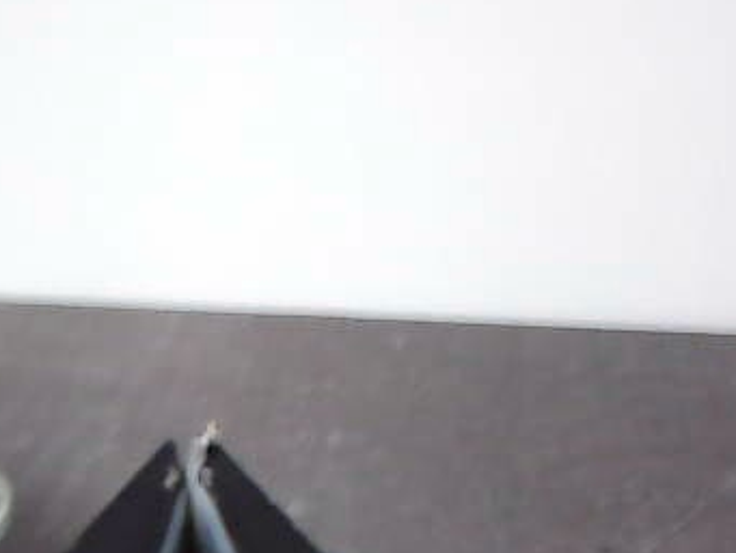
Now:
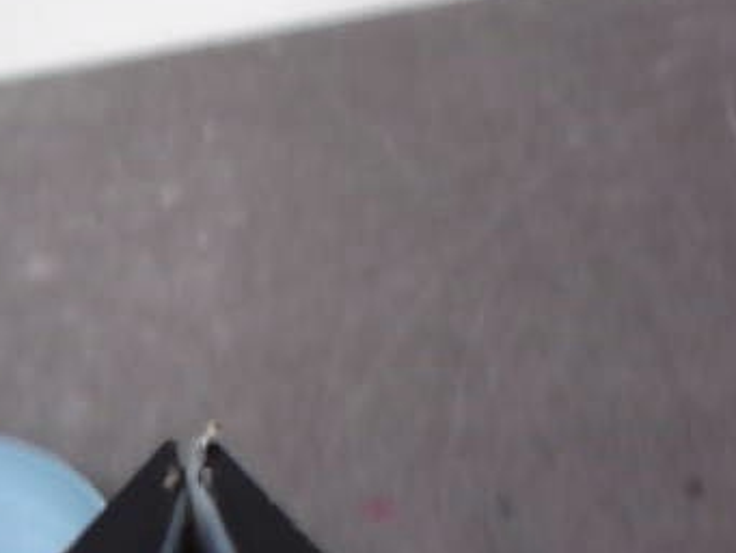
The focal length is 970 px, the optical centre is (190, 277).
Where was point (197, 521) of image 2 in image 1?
on the gripper
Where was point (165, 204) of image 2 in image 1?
[296, 515]
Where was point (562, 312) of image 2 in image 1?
out of view
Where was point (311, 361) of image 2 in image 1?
out of view
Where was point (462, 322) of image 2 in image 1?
out of view
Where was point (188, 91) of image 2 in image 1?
[324, 378]
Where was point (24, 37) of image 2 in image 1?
[189, 281]
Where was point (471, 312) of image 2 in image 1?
out of view
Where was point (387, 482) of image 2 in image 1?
out of view
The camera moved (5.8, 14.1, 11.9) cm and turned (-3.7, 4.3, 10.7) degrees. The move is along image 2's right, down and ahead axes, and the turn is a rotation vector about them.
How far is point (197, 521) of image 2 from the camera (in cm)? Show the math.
In image 1: it moves with the camera, so can't triangulate
Depth by eye ≈ 11.1 cm
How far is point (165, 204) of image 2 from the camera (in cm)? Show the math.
In image 1: (296, 515)
Lens distortion: small
Corrected for the turn = (296, 515) rotated by (3.7, -4.3, -10.7) degrees = (258, 432)
Disparity in y = 432 − 204 = 228 px
Pixels from centre = 432 − 277 = 155 px
Depth = (focal length × move down − pixels from centre × move ahead) ÷ disparity = (970 × 14.1 − 155 × 11.9) ÷ 228 = (13677 − 1844.5) ÷ 228 = 11832.5 ÷ 228 = 51.9 cm
